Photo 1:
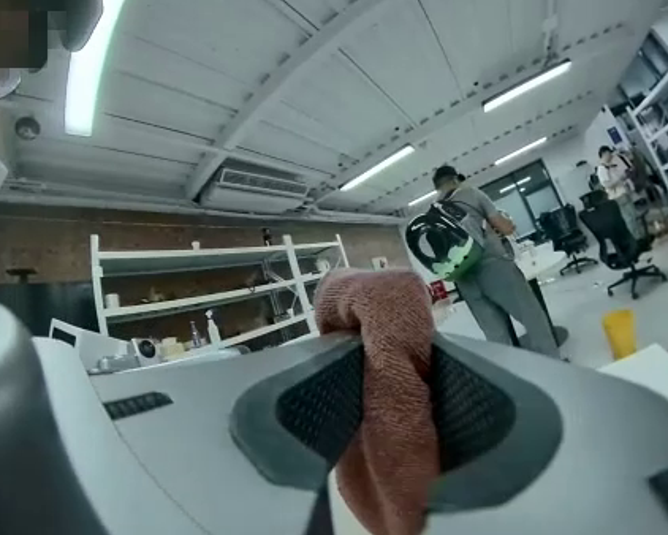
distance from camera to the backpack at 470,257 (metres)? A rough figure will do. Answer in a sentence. The camera is 1.1 m from the backpack at 470,257.
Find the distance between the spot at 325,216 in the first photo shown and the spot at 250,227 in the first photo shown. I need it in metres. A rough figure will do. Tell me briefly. About 1.5 m, straight-line.
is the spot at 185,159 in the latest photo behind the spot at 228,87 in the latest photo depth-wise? Yes
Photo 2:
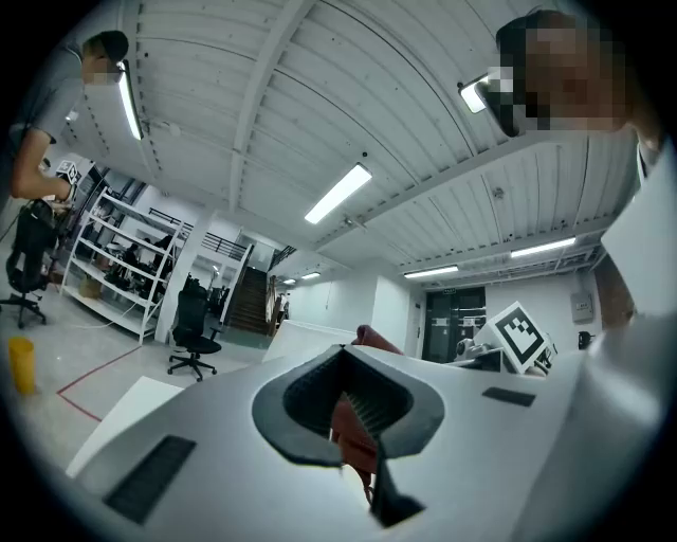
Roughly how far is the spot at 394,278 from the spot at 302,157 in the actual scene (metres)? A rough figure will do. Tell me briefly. Roughly 3.3 m in a straight line.
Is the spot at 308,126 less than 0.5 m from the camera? No
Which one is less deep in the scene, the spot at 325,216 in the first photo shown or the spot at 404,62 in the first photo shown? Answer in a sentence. The spot at 404,62 in the first photo shown is closest.
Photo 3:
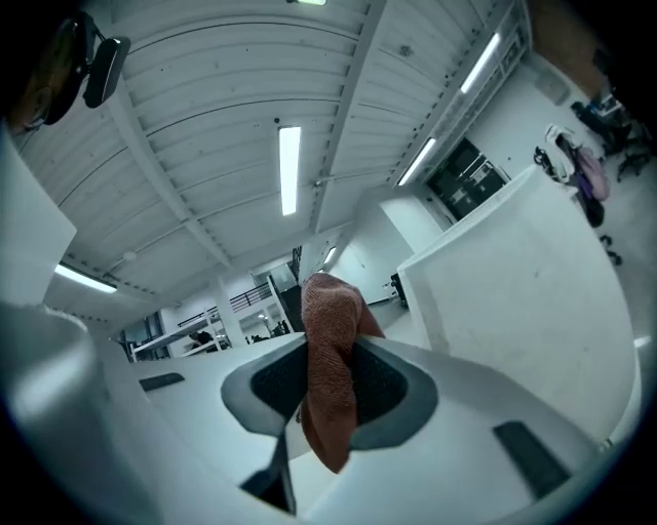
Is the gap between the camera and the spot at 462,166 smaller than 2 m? No
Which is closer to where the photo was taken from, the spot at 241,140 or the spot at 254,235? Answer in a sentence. The spot at 241,140 is nearer the lens.
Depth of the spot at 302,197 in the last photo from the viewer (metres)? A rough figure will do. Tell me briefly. About 2.6 m from the camera.
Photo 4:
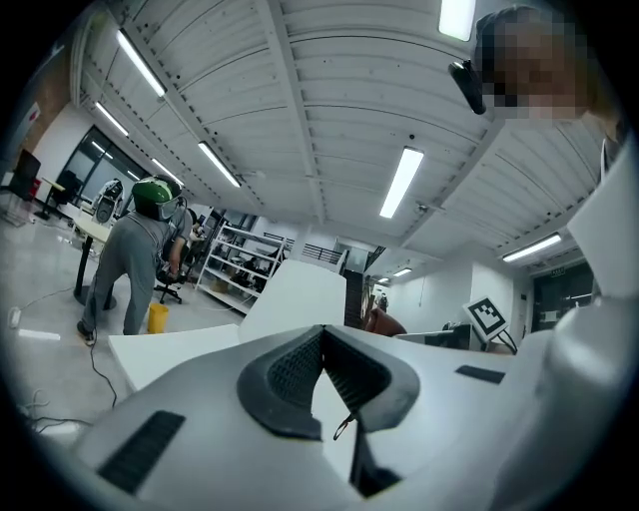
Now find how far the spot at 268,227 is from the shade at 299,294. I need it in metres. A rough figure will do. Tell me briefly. Estimated: 5.8 m.
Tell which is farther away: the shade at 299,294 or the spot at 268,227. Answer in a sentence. I'd go with the spot at 268,227.
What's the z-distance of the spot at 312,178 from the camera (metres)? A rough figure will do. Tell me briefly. 2.2 m.
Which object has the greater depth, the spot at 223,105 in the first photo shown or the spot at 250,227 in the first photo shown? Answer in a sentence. That would be the spot at 250,227 in the first photo shown.
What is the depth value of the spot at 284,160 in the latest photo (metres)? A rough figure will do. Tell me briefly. Around 2.3 m.
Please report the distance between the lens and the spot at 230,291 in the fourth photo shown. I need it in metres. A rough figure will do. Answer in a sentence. It's 3.8 m away.
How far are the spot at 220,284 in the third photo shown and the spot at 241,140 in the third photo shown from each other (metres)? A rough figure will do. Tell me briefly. Best guess: 2.6 m.
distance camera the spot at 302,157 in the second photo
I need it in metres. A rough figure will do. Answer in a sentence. I'd say 1.7 m.
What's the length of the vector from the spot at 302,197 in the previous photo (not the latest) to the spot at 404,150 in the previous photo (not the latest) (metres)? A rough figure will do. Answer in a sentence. It's about 2.4 m.
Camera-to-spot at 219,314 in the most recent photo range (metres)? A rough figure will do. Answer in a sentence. That's 2.4 m.
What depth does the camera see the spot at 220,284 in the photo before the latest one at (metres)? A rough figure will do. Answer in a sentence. I'd estimate 2.7 m.
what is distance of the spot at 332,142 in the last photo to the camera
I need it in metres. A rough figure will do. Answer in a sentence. The spot at 332,142 in the last photo sits about 1.7 m away.
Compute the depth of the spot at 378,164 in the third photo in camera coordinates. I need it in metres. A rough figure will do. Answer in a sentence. I'd say 2.8 m.
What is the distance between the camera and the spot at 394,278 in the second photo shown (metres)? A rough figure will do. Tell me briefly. About 3.9 m from the camera.
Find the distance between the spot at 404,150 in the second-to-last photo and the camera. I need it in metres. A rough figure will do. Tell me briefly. About 2.7 m from the camera.
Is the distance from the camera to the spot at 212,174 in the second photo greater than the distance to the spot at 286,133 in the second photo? Yes
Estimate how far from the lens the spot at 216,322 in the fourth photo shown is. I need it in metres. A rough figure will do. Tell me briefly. 2.1 m.
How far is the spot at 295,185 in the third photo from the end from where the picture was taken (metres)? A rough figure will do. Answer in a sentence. It's 2.1 m away.
